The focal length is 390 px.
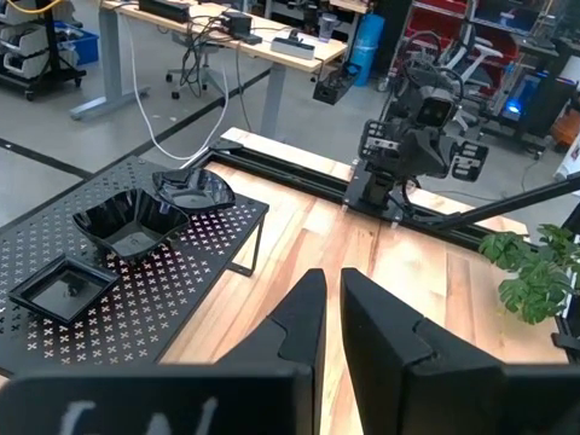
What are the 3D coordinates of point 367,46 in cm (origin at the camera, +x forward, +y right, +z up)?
(421.1, 84.5, 184.9)

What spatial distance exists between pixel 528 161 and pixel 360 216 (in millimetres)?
3509

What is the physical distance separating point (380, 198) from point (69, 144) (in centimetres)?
218.8

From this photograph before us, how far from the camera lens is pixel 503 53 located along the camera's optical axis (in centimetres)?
361.6

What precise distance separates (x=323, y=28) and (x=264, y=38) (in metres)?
0.405

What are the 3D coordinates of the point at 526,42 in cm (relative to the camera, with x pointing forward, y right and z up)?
(344.0, 212.2, 156.8)

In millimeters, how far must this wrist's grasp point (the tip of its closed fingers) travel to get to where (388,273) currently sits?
598

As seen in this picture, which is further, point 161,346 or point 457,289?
point 457,289

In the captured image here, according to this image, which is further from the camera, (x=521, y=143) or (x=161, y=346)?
(x=521, y=143)

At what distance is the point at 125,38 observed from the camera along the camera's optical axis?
2774mm

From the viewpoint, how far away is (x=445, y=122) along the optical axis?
22.10 inches

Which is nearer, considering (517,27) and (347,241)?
(347,241)

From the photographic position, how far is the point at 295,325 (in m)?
0.071

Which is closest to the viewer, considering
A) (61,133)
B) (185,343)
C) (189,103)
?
(185,343)

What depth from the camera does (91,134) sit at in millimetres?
2470

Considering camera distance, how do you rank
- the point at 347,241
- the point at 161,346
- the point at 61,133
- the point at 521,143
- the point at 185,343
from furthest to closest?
the point at 521,143 > the point at 61,133 > the point at 347,241 > the point at 185,343 > the point at 161,346

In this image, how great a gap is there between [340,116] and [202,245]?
3215mm

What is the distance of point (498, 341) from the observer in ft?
1.973

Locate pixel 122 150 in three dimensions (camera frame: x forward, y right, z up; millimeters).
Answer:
(2404, -1019, 409)

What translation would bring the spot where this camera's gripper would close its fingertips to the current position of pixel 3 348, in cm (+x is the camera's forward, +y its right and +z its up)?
(19.6, -23.6, -8.2)

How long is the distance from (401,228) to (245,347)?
77.4 centimetres

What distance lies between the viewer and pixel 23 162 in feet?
6.982

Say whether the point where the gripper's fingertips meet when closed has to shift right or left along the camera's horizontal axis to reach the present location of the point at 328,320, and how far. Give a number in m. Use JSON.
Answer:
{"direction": "right", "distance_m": 0.043}

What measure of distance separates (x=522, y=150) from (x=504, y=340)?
12.561 ft

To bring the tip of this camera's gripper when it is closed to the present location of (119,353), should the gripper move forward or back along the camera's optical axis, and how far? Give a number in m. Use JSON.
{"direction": "forward", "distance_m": 0.213}

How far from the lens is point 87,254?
40.4cm

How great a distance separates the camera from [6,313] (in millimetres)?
328
